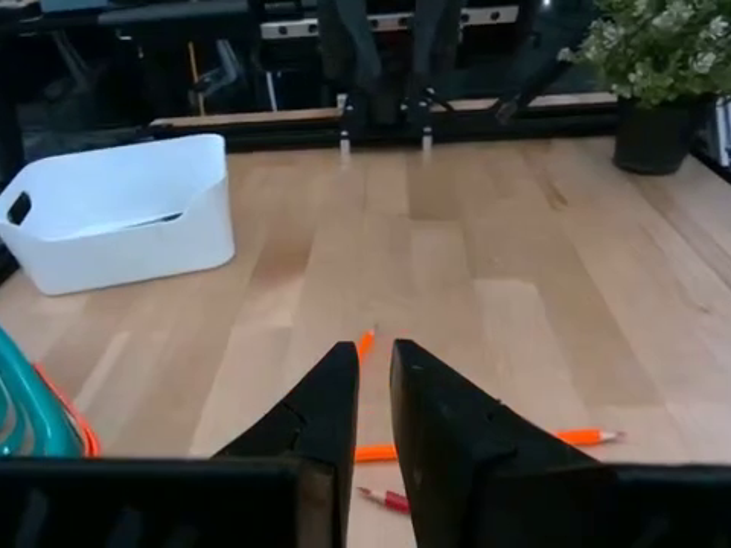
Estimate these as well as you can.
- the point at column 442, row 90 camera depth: 73 centimeters.
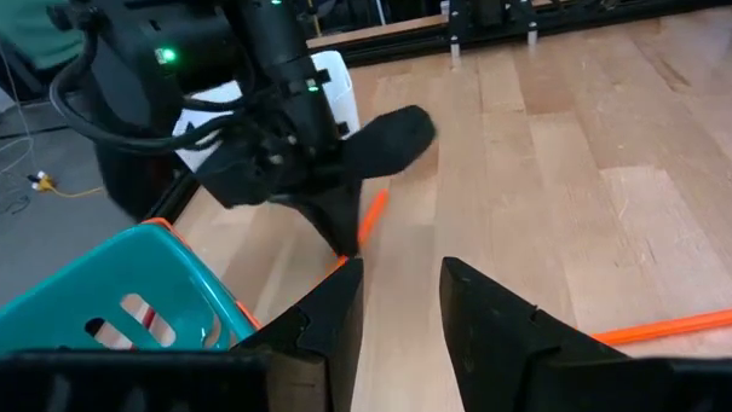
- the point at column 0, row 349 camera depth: 25 centimeters.
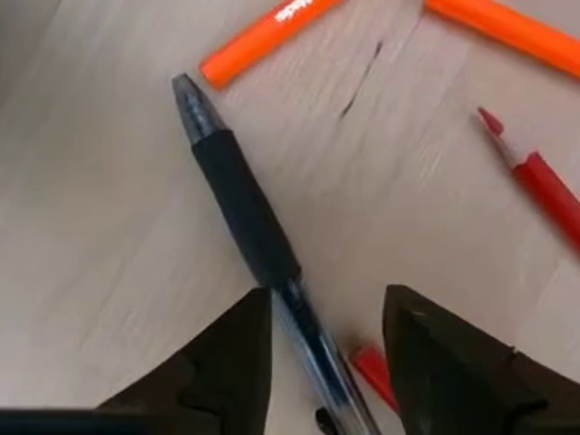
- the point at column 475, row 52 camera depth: 12 centimeters.
